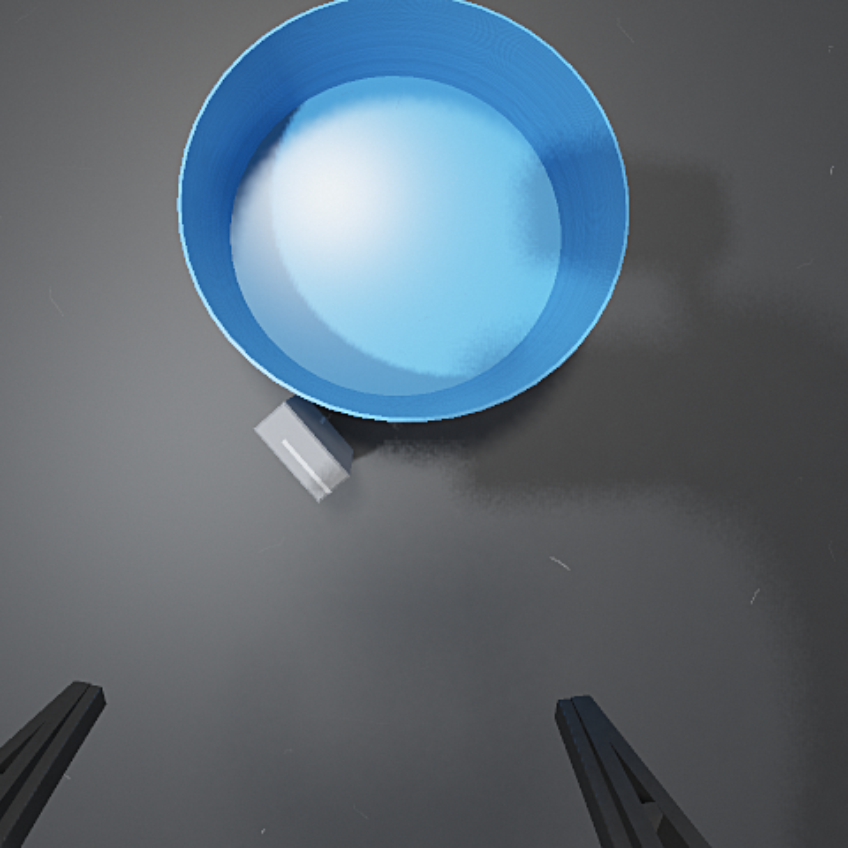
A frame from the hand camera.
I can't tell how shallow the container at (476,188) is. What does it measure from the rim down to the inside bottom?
6.0 cm.
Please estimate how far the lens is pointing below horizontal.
81 deg.
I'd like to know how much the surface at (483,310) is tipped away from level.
0 deg.
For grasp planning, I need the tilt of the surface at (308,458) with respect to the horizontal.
0 deg.
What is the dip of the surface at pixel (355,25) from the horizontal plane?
89 deg.
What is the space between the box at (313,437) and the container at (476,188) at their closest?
0.5 cm.
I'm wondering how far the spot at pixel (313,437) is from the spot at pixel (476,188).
11.9 cm.
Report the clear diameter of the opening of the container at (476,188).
13.4 cm.
